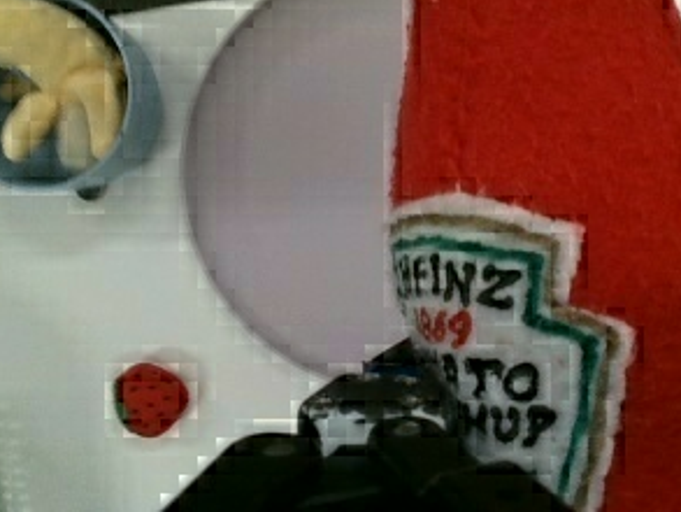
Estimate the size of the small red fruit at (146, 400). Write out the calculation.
Actual size ≈ 4.2 cm
Edges: (123, 424), (173, 374)
Size in pixels = √((173 - 123)² + (424 - 374)²) = 71 px
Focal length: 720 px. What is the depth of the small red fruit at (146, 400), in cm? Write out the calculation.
Distance from the camera = focal length · actual size / size in pixels = 720 · 4.2 / 71 = 42.6 cm
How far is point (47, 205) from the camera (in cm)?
42.0
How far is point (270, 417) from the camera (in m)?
0.432
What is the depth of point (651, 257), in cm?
12.5
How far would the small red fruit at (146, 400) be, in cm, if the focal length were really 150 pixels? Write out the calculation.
Distance from the camera = focal length · actual size / size in pixels = 150 · 4.2 / 71 = 8.9 cm
